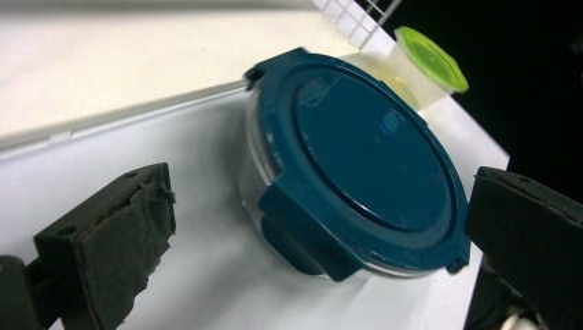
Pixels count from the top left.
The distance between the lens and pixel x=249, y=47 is ten inches.
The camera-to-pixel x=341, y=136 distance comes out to six inches.
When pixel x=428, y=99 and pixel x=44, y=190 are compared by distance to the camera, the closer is pixel x=44, y=190.
